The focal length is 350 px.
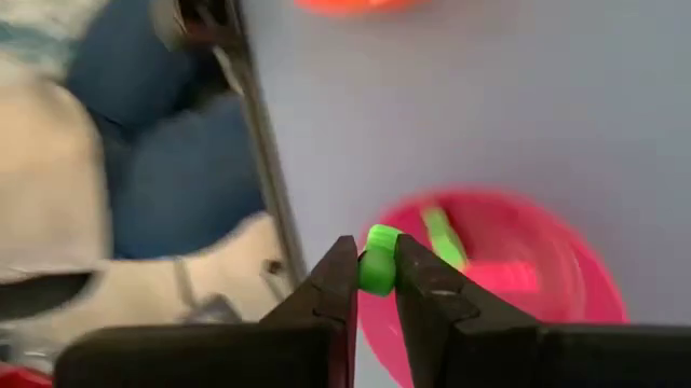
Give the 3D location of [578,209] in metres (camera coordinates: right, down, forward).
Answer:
(0.110, 0.008, 0.163)

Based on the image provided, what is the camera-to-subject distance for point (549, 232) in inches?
6.65

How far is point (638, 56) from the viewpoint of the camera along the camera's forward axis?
0.461ft

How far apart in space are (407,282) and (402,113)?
13.4 cm

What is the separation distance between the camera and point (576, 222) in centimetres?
16.5

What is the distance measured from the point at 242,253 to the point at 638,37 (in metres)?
1.486

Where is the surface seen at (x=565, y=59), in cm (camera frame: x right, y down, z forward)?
(9.9, -5.9, 15.4)

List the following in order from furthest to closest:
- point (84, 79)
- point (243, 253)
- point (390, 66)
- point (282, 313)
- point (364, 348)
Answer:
1. point (243, 253)
2. point (84, 79)
3. point (364, 348)
4. point (390, 66)
5. point (282, 313)

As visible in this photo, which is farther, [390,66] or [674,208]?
[390,66]

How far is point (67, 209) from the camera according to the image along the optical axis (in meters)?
0.544

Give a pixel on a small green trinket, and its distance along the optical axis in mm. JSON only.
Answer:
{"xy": [377, 259], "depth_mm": 102}

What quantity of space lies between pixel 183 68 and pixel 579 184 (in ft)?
1.948

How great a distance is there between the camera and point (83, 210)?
1.817 ft

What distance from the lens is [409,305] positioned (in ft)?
0.284

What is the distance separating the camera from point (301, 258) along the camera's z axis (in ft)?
0.883

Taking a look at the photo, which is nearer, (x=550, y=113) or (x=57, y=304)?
(x=550, y=113)

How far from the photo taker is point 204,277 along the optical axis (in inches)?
66.08

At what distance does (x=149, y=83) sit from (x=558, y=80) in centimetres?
59.9
